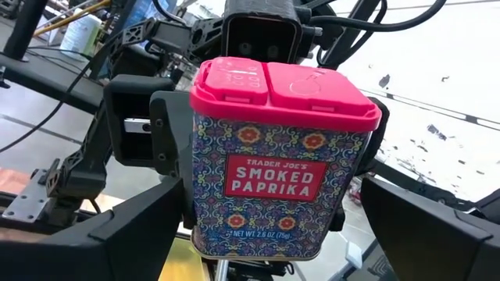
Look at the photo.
How long is a straight line from the fingertips to the box at pixel x=285, y=123? Roughly is fine. Tell me briefly. About 0.04 m from the box at pixel x=285, y=123.
Current distance from fingertips to the red lid? Roughly is fine. Tell me briefly. Close to 0.05 m.
